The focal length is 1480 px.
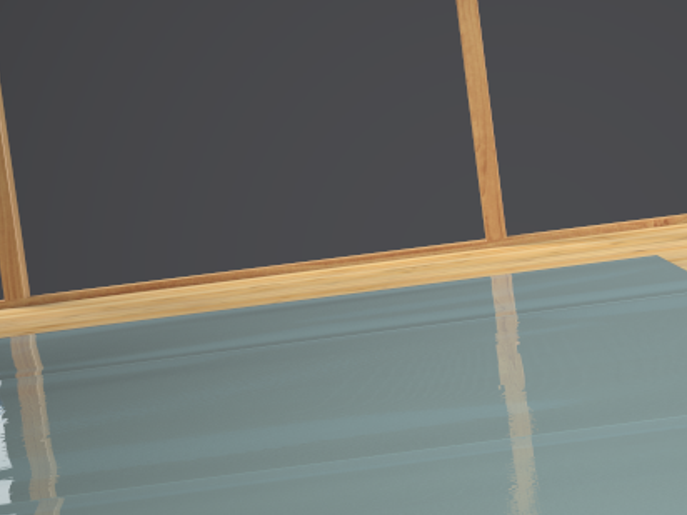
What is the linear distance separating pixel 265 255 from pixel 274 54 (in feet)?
2.58

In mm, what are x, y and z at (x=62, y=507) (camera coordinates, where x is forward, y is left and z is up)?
(1988, 362, -325)

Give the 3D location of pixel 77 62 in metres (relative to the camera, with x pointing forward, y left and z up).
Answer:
(5.85, 1.02, 0.76)

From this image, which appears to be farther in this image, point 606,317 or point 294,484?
point 606,317

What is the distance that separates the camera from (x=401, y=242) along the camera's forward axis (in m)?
5.81

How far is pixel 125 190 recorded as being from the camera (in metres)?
5.88

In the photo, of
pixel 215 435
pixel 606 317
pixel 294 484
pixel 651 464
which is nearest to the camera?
pixel 651 464

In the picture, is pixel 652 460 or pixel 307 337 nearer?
pixel 652 460

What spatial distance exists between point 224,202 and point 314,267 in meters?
0.43

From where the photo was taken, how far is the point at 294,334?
366 cm

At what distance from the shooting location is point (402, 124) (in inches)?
227

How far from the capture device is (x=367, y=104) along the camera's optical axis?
5780 millimetres

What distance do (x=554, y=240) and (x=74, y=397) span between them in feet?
9.79

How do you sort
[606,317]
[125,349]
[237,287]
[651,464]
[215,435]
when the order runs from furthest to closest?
1. [237,287]
2. [125,349]
3. [606,317]
4. [215,435]
5. [651,464]

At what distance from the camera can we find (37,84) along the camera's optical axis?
587 centimetres

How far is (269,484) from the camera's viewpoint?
6.37ft

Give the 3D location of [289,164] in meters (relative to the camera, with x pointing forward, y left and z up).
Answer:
(5.82, 0.21, 0.37)

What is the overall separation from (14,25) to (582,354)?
3765 millimetres

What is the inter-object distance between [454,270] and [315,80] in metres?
1.24

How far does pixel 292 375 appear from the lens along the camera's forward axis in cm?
293

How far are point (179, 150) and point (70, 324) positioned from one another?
1227 millimetres

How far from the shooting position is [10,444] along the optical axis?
257 centimetres

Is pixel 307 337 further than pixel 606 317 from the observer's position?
Yes
